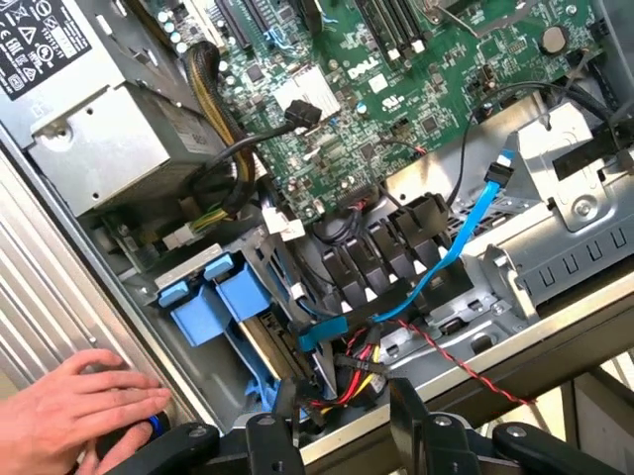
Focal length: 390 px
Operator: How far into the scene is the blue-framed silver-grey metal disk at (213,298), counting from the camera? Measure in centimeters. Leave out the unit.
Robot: 24.2
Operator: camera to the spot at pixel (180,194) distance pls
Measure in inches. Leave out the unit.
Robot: 13.0
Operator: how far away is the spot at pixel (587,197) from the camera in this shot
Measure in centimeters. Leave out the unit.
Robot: 27.9
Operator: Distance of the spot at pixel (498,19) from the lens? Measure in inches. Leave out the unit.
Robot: 13.1
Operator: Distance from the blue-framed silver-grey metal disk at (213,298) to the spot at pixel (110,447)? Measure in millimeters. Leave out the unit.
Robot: 247
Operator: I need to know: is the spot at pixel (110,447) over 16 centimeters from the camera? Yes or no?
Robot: yes
